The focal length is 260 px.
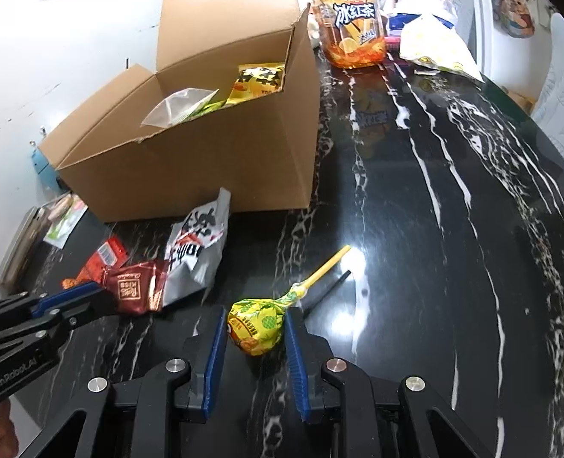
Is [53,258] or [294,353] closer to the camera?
[294,353]

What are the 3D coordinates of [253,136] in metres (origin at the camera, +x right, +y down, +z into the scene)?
(-0.015, -0.052, 0.142)

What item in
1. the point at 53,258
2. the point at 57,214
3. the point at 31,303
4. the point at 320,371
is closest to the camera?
the point at 320,371

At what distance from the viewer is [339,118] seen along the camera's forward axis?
25.8 cm

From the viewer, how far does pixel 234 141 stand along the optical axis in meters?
0.14

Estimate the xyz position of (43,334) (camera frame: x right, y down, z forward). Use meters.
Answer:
(-0.119, 0.051, 0.083)

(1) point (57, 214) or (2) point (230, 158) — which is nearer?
(2) point (230, 158)

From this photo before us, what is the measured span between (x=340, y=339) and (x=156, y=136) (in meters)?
0.15

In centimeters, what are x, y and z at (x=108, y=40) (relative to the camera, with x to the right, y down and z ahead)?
(-42.5, -50.4, 44.0)

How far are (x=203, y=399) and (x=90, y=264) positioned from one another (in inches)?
8.19

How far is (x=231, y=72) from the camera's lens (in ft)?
1.05

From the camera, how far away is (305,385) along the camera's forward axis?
69mm

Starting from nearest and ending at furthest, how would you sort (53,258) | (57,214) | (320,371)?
(320,371) < (53,258) < (57,214)

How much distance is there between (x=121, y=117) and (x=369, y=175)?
0.30 metres

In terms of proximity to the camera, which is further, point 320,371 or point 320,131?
point 320,131

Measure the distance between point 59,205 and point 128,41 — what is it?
0.55m

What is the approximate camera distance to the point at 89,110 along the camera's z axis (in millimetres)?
229

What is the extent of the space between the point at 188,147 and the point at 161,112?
190mm

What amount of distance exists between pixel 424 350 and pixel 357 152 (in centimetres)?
16.4

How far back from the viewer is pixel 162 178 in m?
0.17

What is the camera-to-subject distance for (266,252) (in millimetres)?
171

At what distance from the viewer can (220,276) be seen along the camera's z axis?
0.17 meters

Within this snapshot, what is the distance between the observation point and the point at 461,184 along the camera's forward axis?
6.58 inches
